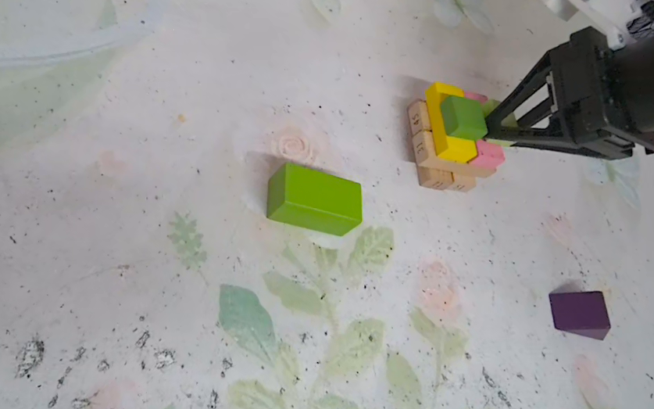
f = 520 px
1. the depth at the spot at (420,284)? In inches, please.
Depth: 16.3 in.
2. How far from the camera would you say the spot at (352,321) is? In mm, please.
It's about 372 mm away.
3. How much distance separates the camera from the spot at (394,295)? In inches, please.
15.7 in or so.
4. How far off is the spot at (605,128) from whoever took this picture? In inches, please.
13.7 in from the camera.
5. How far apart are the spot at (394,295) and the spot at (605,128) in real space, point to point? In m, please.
I get 0.174 m.
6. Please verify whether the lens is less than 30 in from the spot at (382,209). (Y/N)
Y
